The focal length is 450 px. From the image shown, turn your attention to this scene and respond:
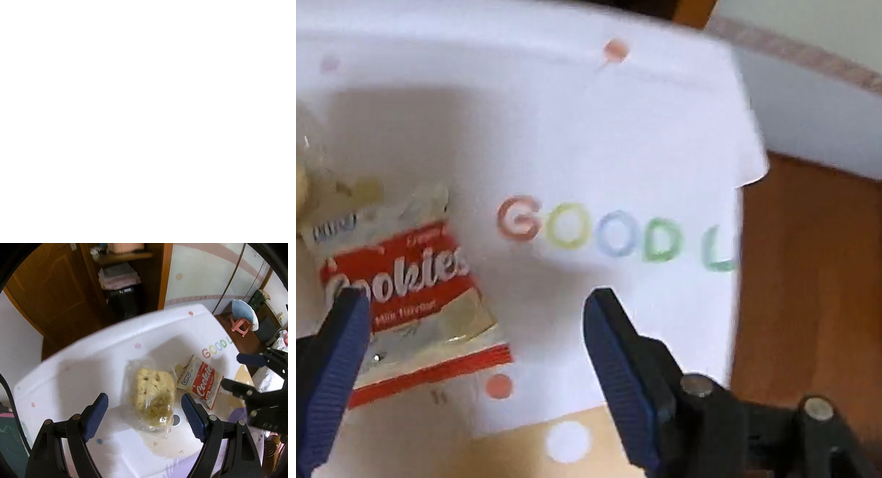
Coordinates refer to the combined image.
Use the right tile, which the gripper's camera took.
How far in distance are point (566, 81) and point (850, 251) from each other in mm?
1087

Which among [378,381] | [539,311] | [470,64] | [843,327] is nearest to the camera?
[378,381]

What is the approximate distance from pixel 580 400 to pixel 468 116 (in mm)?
137

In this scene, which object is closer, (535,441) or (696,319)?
(535,441)

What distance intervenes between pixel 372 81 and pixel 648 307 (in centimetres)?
17.2

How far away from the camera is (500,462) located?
162mm

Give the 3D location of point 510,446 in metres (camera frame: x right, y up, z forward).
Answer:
(-0.027, -0.084, 0.164)

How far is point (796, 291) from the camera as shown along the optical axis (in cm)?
97.1

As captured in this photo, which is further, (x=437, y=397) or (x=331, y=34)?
(x=331, y=34)

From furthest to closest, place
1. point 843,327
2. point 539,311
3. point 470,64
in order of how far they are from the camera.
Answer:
point 843,327
point 470,64
point 539,311

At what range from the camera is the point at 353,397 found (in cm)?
15.5

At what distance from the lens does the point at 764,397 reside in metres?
0.888

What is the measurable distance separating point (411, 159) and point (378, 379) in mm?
99

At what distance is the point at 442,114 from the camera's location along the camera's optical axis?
0.649 ft

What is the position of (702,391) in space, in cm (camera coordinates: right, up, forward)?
(2.4, -3.1, 8.5)

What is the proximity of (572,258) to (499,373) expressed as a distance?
0.184 feet

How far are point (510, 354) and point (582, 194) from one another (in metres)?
0.076

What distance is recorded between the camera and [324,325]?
0.089 meters

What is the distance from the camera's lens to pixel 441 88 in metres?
0.202

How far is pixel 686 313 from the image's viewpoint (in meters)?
0.192

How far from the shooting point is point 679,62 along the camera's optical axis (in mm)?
231

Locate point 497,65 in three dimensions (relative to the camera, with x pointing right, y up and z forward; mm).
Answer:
(-44, 87, 211)

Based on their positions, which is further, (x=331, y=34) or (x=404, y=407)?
(x=331, y=34)
